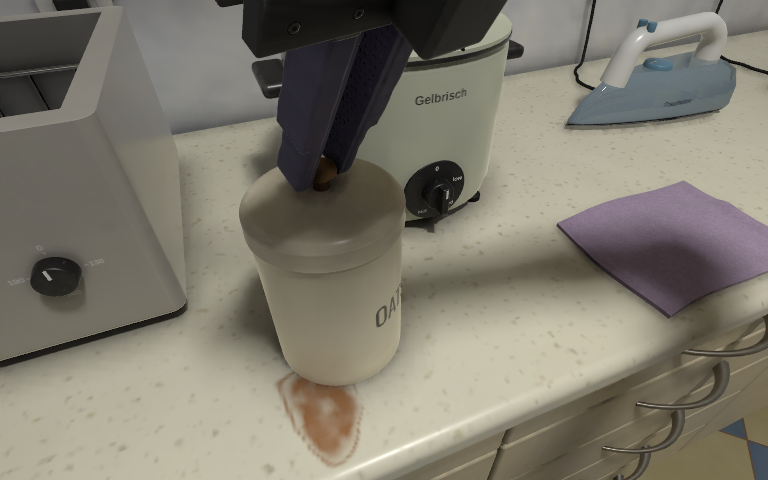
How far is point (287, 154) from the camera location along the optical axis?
0.792 ft

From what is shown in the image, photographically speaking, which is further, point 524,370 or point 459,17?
point 524,370

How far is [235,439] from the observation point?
12.19 inches

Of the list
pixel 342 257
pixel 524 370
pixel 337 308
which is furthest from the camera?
pixel 524 370

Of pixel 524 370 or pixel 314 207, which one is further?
pixel 524 370

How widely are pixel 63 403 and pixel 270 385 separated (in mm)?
161

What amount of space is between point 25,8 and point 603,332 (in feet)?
2.476

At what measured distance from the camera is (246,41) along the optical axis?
12.4 cm

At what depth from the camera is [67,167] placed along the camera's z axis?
0.903 ft

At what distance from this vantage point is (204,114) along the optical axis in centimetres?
68.1

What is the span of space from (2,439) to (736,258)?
0.672 m

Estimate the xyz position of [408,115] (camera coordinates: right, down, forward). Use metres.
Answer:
(0.023, -0.115, 0.389)

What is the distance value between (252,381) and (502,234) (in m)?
0.302

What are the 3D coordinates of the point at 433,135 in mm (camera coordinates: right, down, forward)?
(48, -101, 410)

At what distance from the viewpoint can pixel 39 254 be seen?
0.303 metres

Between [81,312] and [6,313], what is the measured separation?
47 millimetres

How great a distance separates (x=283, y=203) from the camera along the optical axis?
0.265m

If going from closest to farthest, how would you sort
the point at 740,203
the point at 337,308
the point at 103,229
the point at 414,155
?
the point at 337,308
the point at 103,229
the point at 414,155
the point at 740,203

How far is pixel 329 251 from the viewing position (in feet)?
0.794

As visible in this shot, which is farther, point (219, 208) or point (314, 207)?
point (219, 208)

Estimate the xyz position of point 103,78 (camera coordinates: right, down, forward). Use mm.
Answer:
(-208, -120, 313)

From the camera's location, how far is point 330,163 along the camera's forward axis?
0.264 metres

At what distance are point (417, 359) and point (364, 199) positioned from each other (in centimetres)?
16.1
